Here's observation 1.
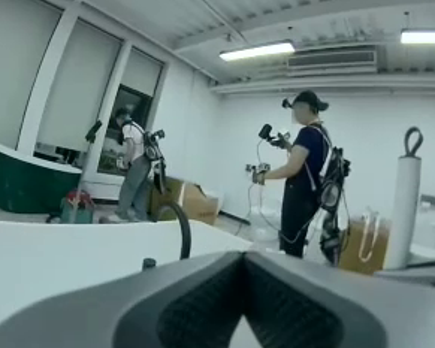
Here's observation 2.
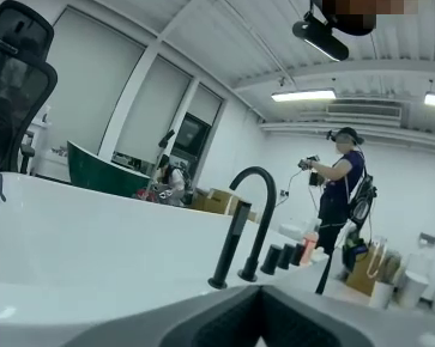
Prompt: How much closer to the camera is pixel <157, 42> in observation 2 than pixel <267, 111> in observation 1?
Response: 108 cm.

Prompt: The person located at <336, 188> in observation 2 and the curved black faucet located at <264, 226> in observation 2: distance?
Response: Approximately 109 cm.

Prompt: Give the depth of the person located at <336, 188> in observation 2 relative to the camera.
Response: Approximately 118 cm.

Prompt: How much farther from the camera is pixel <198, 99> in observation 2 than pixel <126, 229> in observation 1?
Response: 246 cm.

